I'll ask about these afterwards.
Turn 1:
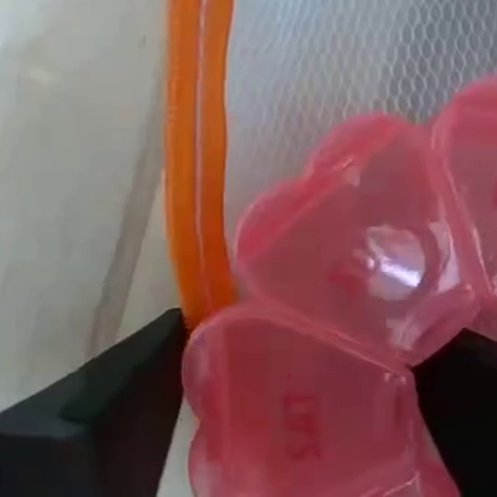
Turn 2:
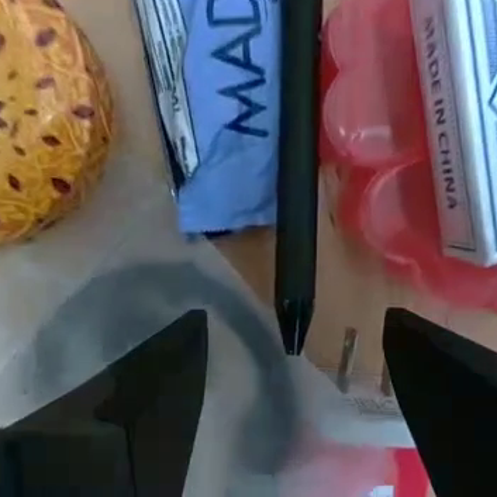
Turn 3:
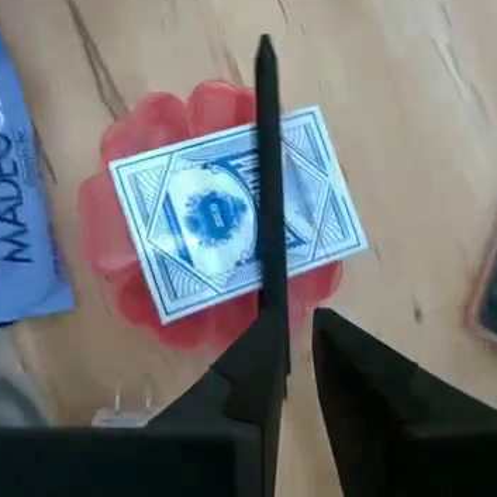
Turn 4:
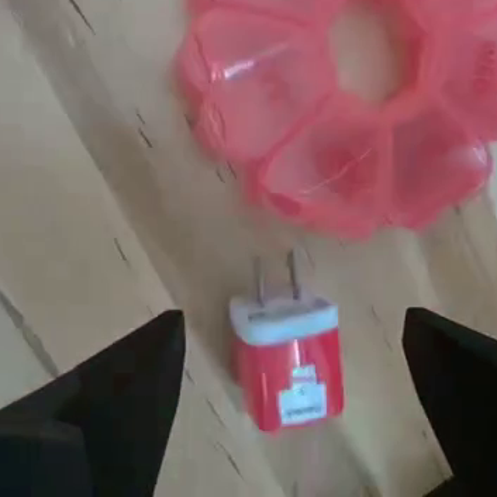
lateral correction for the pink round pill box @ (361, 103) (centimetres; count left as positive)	-2.4
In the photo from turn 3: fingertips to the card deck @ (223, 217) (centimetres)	8.1
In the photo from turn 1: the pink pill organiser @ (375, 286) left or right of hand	right
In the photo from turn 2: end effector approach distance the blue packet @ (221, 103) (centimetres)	2.4
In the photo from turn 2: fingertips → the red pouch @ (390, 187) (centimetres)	4.1
